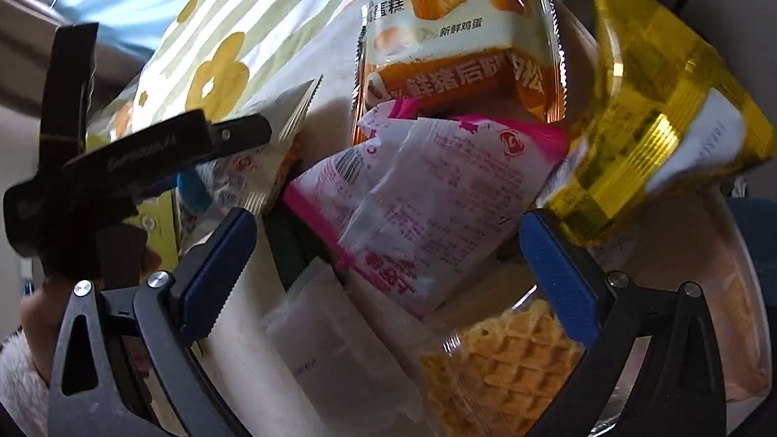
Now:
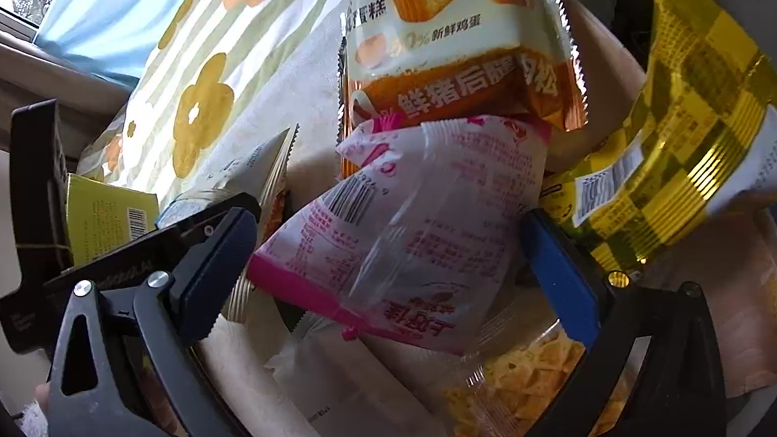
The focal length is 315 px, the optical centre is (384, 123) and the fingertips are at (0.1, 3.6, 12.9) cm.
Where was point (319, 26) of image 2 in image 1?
[340, 15]
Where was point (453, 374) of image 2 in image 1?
[432, 339]
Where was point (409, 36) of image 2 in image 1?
[421, 30]
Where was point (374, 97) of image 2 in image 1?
[386, 79]
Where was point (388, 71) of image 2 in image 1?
[400, 59]
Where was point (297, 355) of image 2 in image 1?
[292, 311]
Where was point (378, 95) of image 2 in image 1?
[390, 78]
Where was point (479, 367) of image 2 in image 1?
[456, 332]
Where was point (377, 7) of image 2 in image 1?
[396, 3]
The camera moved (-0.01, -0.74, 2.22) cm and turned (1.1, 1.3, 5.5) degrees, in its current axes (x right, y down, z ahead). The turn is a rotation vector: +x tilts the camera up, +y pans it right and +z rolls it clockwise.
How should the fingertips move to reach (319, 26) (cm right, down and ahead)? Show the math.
In image 1: (340, 15)
Lens distortion: small
Corrected for the turn = (340, 15) rotated by (-1.1, -1.3, -5.5) degrees = (323, 26)
Disparity in x = 323 - 319 = 4 px, too small to triangulate
Estimated depth ≈ 22.8 cm
Right of the camera ≈ -5.0 cm
Down from the camera ≈ -7.4 cm
Offset = (right, down, depth) - fingertips = (-5.0, -7.4, 22.8) - (0.1, 3.6, 12.9) = (-5.1, -11.0, 9.9) cm
Between the fingers? no
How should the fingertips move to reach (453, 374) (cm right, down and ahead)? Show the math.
In image 1: (432, 339)
Lens distortion: too large to triangulate
Estimated depth ≈ 11.5 cm
Right of the camera ≈ 3.4 cm
Down from the camera ≈ 12.3 cm
Offset = (right, down, depth) - fingertips = (3.4, 12.3, 11.5) - (0.1, 3.6, 12.9) = (3.3, 8.7, -1.4) cm
Between the fingers? no
